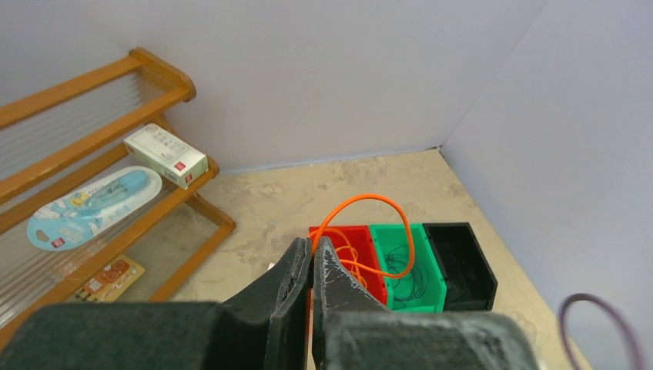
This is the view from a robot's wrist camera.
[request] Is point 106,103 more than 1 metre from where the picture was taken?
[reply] No.
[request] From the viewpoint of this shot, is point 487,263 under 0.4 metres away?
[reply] No.
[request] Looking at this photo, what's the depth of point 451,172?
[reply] 0.94 metres.
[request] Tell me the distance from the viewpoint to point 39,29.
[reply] 0.40 metres.
